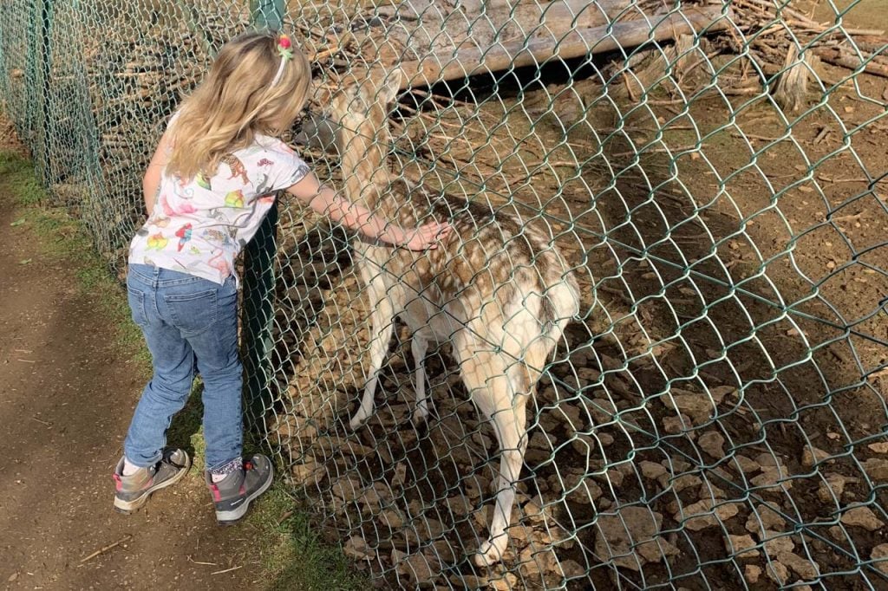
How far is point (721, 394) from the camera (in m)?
4.37
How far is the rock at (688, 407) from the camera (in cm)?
426.2
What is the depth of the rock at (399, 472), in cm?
388.6
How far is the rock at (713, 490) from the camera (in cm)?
367.6
